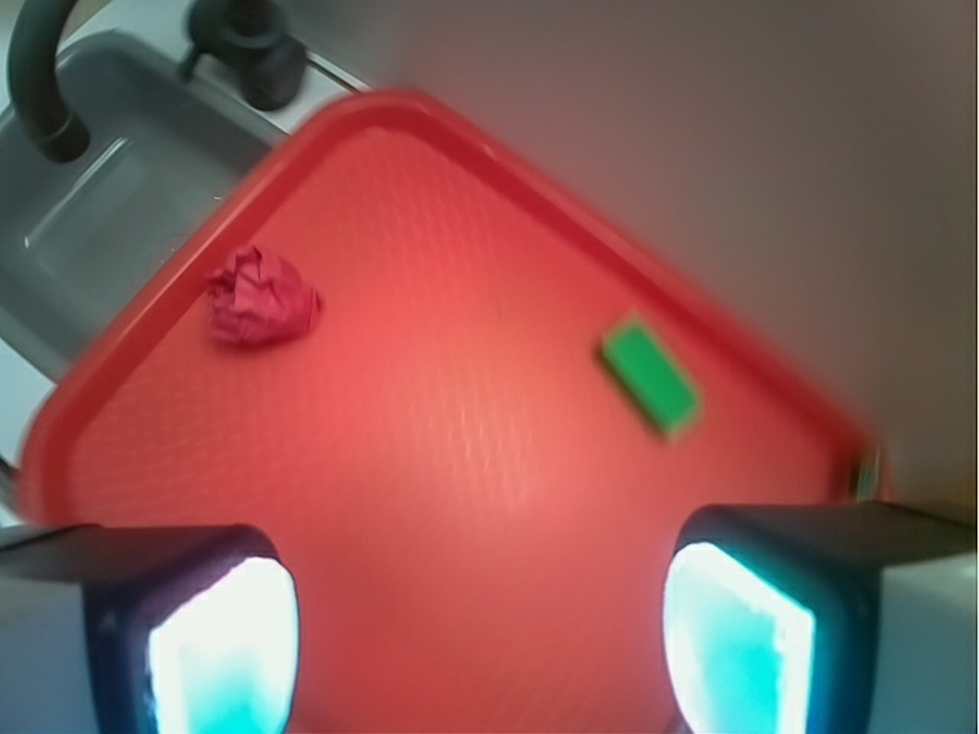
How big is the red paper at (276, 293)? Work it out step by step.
Actual span ≈ 4.6 cm
Endpoints: (211, 300), (313, 290)
Span in the image = √((313 − 211)² + (300 − 290)²) = 102 px
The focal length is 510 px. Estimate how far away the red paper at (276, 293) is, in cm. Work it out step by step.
Depth = focal length × actual span / span in the image = 510 × 4.6 / 102 = 23.0 cm
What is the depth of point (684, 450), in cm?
28.1
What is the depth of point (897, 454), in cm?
28.9
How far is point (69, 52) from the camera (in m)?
0.287
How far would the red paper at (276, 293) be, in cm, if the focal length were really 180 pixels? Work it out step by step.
Depth = focal length × actual span / span in the image = 180 × 4.6 / 102 = 8.1 cm
